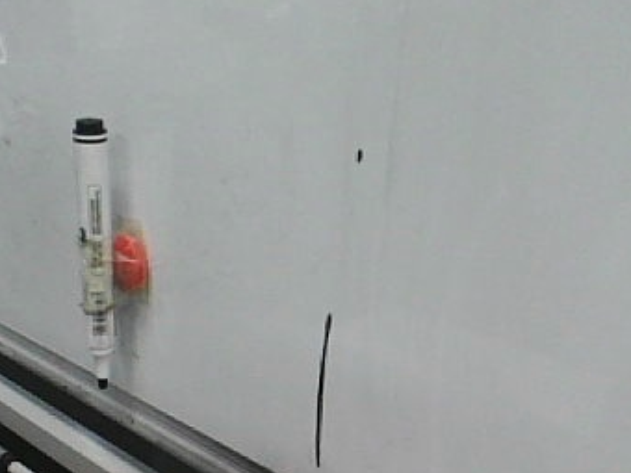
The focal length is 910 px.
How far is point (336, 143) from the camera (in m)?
0.327
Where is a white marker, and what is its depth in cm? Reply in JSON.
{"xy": [91, 158], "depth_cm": 40.9}
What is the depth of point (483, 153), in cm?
28.4
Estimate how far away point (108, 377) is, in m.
0.495
